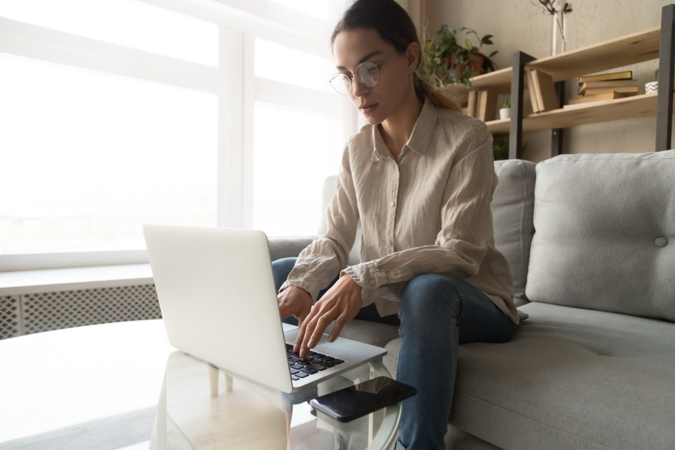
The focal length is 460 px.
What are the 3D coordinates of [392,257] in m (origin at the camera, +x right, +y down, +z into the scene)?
(0.10, 0.06, 0.84)

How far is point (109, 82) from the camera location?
208cm

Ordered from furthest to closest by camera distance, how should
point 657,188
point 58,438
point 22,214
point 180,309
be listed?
point 22,214
point 657,188
point 180,309
point 58,438

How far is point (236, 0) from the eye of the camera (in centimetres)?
231

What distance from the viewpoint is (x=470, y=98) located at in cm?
267

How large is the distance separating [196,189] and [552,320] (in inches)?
71.3

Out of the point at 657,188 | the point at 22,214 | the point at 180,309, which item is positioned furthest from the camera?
the point at 22,214

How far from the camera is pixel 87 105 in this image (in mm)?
2027

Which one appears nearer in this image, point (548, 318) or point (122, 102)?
point (548, 318)

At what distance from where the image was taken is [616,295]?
3.86 ft

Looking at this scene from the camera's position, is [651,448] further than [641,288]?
No

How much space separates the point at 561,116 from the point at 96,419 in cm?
230

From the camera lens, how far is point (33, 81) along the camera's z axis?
1.90 meters

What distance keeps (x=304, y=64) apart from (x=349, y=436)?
8.53 feet

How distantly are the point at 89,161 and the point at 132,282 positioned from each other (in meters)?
0.67

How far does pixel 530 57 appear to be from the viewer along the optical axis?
234cm

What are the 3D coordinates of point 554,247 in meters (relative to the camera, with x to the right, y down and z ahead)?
(0.61, 0.06, 1.30)

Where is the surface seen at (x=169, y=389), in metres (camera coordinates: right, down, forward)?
(-0.26, 0.26, 0.71)

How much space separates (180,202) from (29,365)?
154 cm

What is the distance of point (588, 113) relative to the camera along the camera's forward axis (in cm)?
217

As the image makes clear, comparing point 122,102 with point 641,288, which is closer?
point 641,288

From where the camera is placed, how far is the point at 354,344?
30.6 inches

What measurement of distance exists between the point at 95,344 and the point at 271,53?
2111 millimetres
